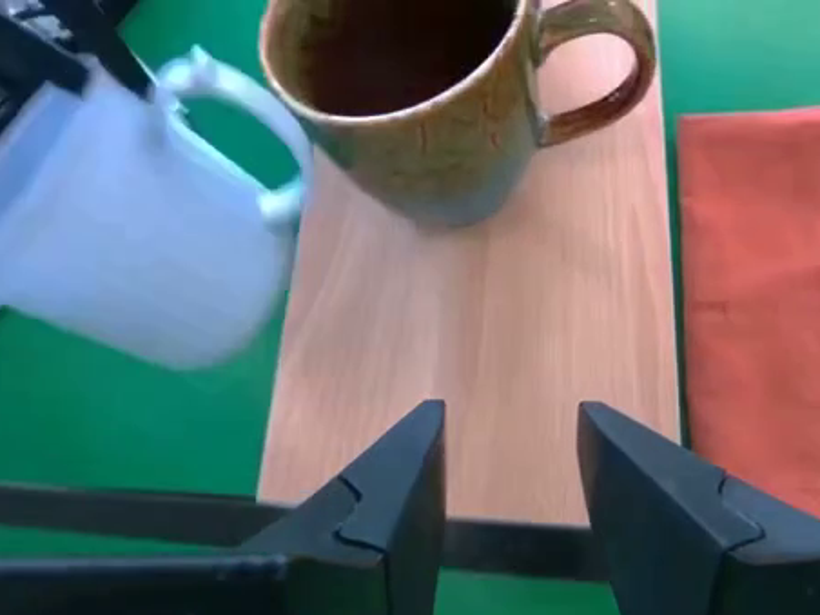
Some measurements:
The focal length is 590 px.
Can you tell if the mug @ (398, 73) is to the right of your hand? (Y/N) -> N
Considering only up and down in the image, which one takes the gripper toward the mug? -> up
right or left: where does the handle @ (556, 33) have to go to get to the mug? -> left
